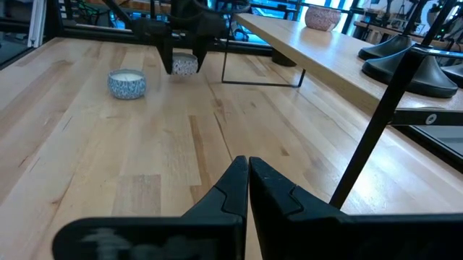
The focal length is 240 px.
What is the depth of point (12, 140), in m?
0.270
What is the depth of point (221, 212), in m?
0.059
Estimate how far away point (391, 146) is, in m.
0.397
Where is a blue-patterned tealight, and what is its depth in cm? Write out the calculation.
Pixel: (126, 79)
Edge pixels: (108, 84), (145, 84)
Size in pixels = 145 − 108 = 37 px
Real size ≈ 5.8 cm
Depth = focal length × real size / size in pixels = 240 × 5.8 / 37 = 37.6 cm
